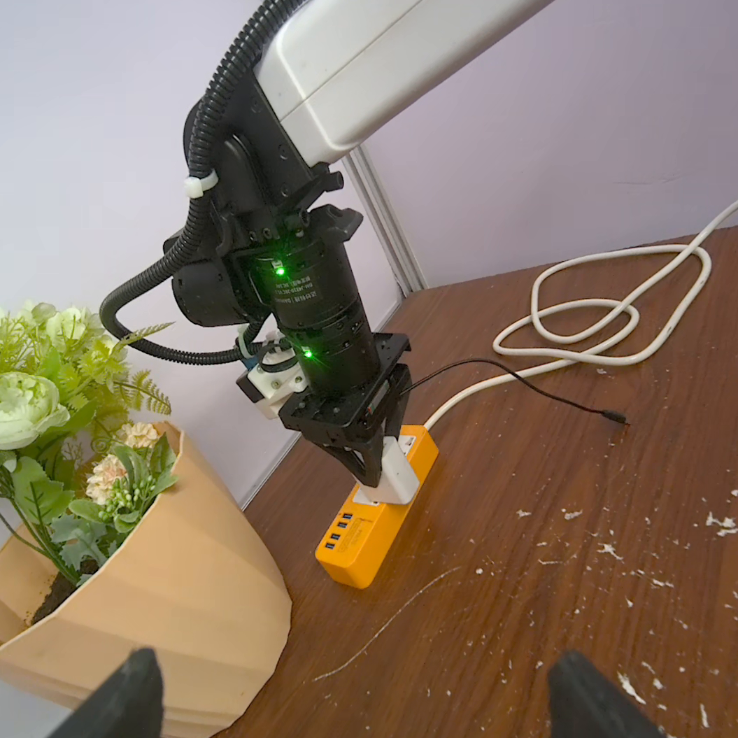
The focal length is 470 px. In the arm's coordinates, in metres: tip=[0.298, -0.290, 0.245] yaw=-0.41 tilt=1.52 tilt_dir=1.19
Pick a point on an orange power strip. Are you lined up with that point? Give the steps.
Orange power strip: at (357, 544)
Spot straight below the gripper: below the image
Offset right in the image ~ -0.104 m
Offset up in the image ~ 0.231 m
Image right, in the arm's axes = (cos(yaw), sin(yaw)) = (cos(-0.41), sin(-0.41)) = (0.917, -0.399)
Image up, in the arm's axes = (-sin(yaw), cos(yaw)) = (0.399, 0.917)
Move = offset right * image right + offset up * image up = -0.104 * (0.917, -0.399) + 0.231 * (0.399, 0.917) = (-0.003, 0.253) m
New position = tip + move = (0.298, -0.290) + (-0.003, 0.253) = (0.295, -0.037) m
Distance to move = sqrt((-0.003)**2 + 0.253**2) = 0.253 m
Lined up (within 0.02 m)? 0.253 >= 0.02, so no
